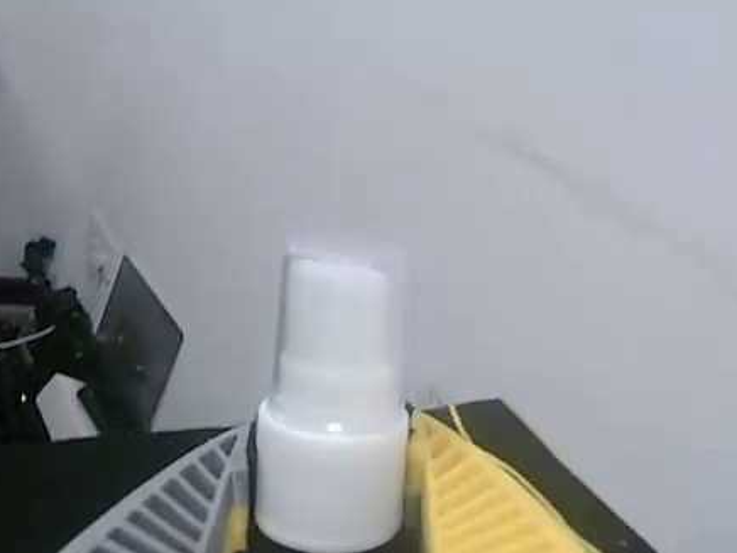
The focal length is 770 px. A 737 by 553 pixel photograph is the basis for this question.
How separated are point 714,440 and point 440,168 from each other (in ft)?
1.27

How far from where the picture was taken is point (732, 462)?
599 mm

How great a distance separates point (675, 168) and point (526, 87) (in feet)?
0.58

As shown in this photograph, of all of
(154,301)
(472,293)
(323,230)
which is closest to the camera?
(472,293)

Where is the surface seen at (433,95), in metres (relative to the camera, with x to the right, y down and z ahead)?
(0.071, -0.197, 0.849)

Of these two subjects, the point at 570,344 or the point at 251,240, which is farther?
the point at 251,240

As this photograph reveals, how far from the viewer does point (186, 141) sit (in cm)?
126.2

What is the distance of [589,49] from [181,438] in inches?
19.26

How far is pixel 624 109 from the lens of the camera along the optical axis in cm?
68.0

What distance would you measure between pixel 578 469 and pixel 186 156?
83.1 cm

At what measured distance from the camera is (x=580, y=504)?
0.66 m

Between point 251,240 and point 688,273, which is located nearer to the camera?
point 688,273

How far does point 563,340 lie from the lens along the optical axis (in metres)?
0.72

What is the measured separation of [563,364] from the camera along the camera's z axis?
2.354 feet

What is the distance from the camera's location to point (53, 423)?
1258 millimetres

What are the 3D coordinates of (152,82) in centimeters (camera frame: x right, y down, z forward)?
(-37.9, -34.1, 135.5)

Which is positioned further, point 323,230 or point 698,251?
point 323,230

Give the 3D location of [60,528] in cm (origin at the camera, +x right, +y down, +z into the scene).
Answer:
(-18.0, 14.7, 44.1)

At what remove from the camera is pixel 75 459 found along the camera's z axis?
1.623ft

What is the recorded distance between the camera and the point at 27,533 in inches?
16.88

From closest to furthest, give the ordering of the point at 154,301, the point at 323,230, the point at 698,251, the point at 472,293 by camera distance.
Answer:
the point at 698,251 → the point at 472,293 → the point at 323,230 → the point at 154,301

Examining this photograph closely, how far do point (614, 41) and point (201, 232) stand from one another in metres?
0.72

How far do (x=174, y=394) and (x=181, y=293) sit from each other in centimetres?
16.6
